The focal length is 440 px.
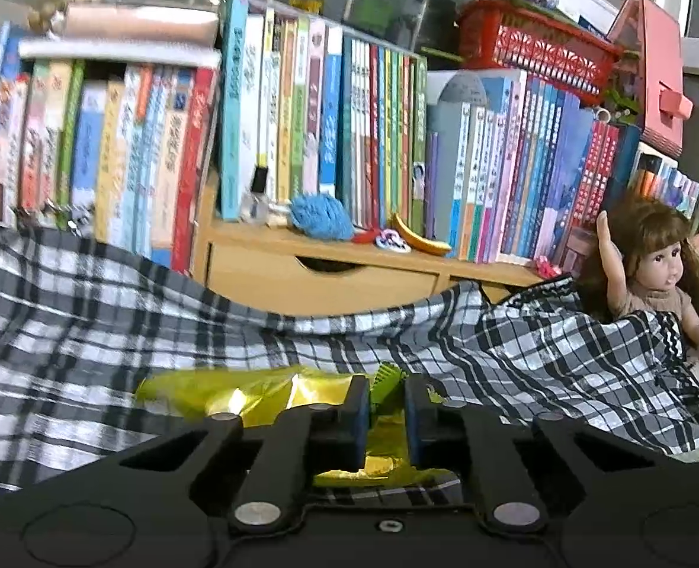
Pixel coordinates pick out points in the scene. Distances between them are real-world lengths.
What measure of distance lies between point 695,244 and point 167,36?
26.85 inches

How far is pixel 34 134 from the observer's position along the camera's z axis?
1.058 feet

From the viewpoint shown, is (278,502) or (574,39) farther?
(574,39)

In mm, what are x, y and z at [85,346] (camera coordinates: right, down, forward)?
(-213, 49, 308)

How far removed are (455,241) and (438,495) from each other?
0.966ft

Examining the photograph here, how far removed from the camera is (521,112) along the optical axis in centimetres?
45.2

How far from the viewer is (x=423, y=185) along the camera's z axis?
0.491 meters

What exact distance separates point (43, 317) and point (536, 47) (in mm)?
605

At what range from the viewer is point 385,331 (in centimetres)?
43.8

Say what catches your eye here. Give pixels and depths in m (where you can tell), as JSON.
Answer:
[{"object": "red basket", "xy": [535, 48], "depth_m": 0.456}, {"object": "doll", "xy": [654, 273], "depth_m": 0.417}, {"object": "wooden drawer shelf", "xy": [322, 279], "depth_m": 0.426}, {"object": "crumpled yellow foil wrapper", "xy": [251, 391]}]

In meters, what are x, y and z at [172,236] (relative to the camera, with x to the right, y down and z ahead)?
(-0.163, -0.043, 0.382)

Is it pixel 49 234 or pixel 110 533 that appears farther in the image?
pixel 49 234

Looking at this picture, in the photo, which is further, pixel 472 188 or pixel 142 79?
pixel 472 188

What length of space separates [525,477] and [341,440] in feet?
0.145

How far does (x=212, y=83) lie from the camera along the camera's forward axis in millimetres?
336

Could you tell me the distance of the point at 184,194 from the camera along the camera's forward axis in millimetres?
369

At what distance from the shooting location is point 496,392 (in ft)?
1.280

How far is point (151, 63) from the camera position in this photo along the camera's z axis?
13.06 inches
